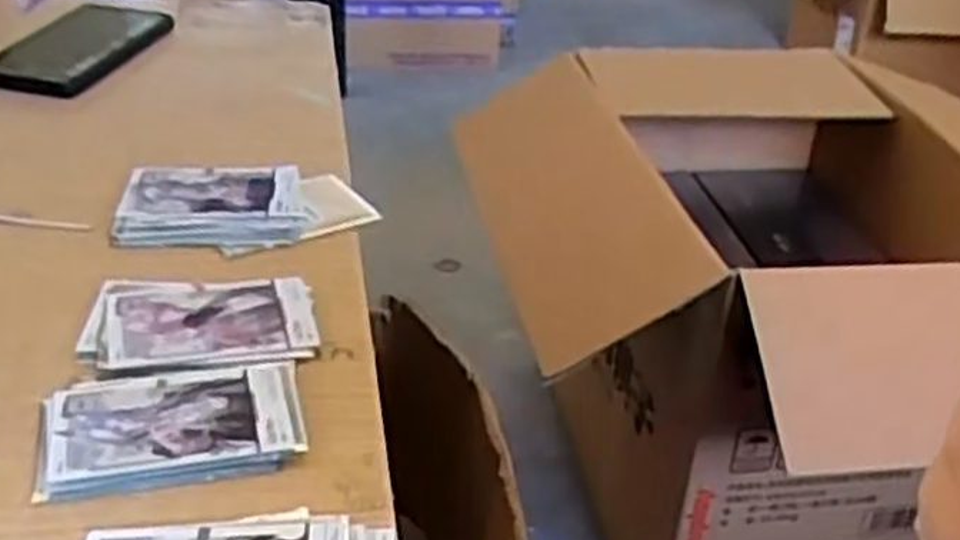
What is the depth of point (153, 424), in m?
0.47
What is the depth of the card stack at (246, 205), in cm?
64.8
